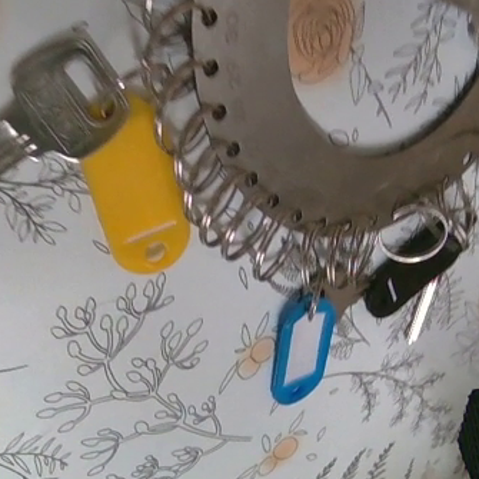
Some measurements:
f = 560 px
**Question:** To open up space between the gripper and the silver key @ (50, 117), which way should the gripper move sideways?
(A) right
(B) left
**Answer:** A

**Question:** which direction does the blue tag @ (288, 393) need to be dragged to reach the silver key @ (50, 117), right or left?
(A) right
(B) left
**Answer:** B

**Question:** Determine if the silver key @ (50, 117) sits right or left of the yellow tag @ (129, 175) in the picture.
(A) left
(B) right
**Answer:** A

**Question:** is the blue tag @ (288, 393) closer to the camera than the yellow tag @ (129, 175) or farther? select one please
(A) farther
(B) closer
**Answer:** A

**Question:** For the gripper to reach the yellow tag @ (129, 175), is the correct image-space direction down or up?
(A) down
(B) up
**Answer:** B

**Question:** The blue tag @ (288, 393) doesn't move. Which direction in the frame, up or down, does the silver key @ (50, 117) have to travel to reach it?
(A) down
(B) up
**Answer:** A

**Question:** When the blue tag @ (288, 393) is the comparison point, does the silver key @ (50, 117) sit closer to the camera or farther from it?
(A) farther
(B) closer
**Answer:** B

